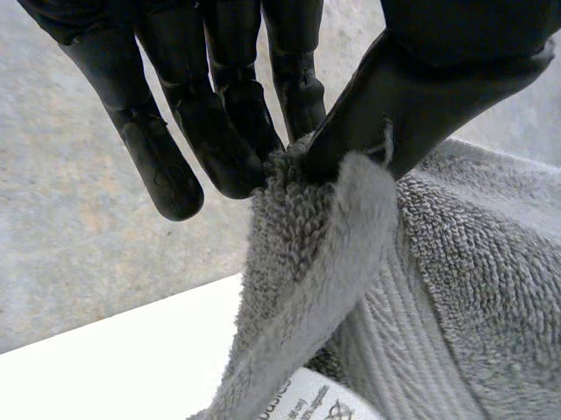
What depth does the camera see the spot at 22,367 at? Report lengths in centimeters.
40.5 cm, roughly.
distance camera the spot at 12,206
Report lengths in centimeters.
Somewhere near 46.7 cm.
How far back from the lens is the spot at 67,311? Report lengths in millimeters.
Approximately 499 mm.
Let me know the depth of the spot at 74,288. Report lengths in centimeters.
I'd say 50.1 cm.
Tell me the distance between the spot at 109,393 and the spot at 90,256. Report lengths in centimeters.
25.8 cm or so.
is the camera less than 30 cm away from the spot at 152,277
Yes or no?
No.
